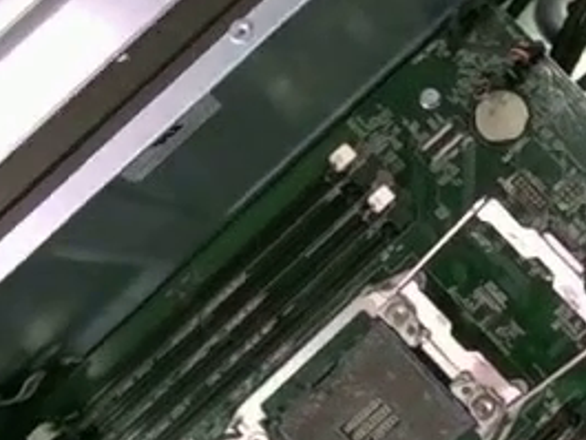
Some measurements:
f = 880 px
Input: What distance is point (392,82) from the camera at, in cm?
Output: Close to 33.4 centimeters.
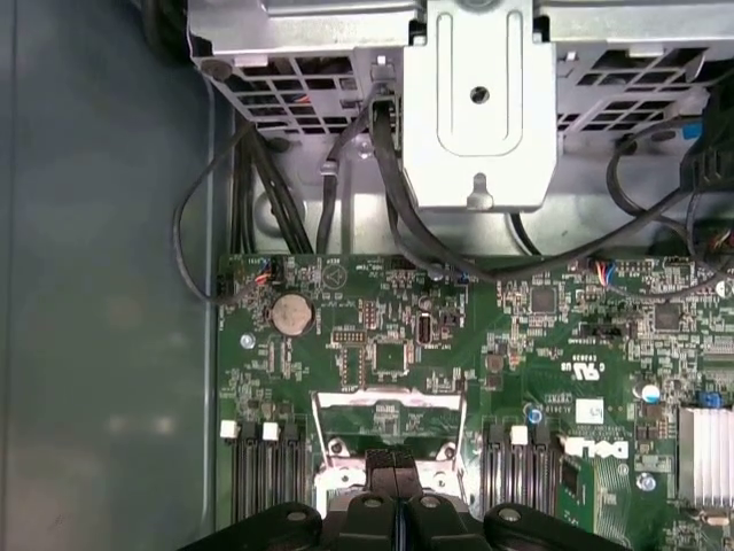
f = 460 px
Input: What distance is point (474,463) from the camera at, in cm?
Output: Close to 22.0 centimeters.
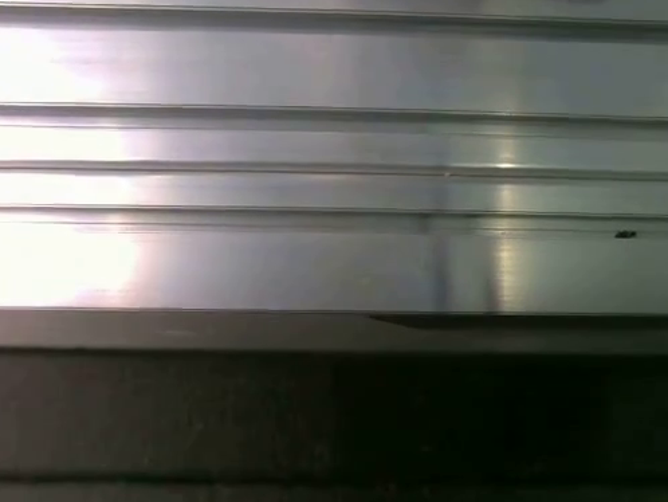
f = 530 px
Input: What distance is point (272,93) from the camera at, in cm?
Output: Close to 21.7 centimeters.
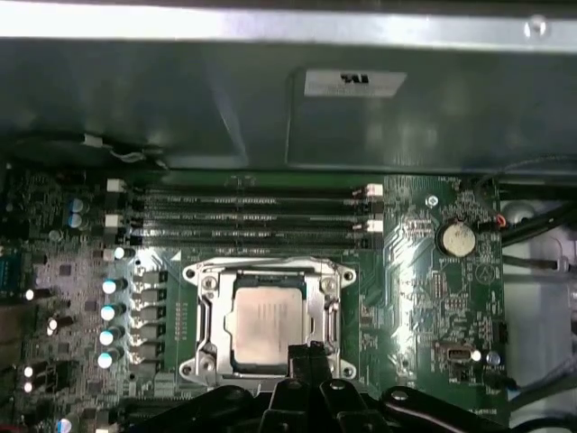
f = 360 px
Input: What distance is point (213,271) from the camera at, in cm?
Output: Close to 20.9 centimeters.
